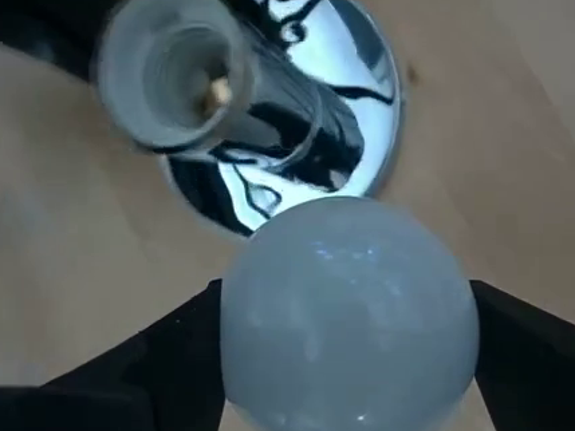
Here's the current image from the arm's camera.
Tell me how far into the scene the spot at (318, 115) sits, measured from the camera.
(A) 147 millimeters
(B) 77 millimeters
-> A
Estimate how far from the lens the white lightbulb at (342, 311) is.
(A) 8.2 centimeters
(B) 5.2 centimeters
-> A
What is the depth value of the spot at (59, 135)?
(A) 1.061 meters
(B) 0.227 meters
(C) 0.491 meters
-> B
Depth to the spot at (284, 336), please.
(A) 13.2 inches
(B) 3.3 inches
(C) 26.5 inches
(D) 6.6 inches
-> B
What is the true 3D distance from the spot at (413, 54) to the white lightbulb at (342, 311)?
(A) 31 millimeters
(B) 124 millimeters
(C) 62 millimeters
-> B
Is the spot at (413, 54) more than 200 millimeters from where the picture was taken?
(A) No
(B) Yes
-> A
